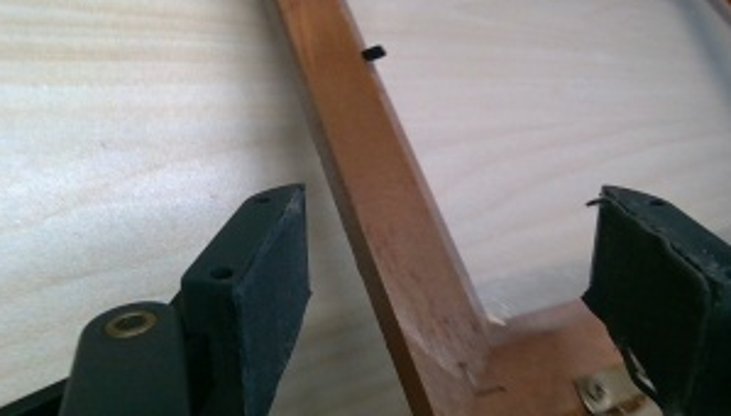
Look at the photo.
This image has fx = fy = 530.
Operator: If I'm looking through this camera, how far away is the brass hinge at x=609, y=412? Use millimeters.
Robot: 99
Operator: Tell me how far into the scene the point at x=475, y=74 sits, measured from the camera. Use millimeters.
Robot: 195
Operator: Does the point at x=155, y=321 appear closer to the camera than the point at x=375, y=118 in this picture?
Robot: Yes.
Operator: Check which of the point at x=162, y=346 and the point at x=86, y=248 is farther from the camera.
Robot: point at x=86, y=248
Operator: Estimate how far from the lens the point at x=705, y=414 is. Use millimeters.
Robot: 70
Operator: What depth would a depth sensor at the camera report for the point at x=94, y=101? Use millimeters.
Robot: 140
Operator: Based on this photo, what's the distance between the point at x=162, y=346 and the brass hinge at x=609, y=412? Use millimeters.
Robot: 83
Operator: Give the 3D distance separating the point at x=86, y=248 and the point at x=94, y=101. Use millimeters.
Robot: 39
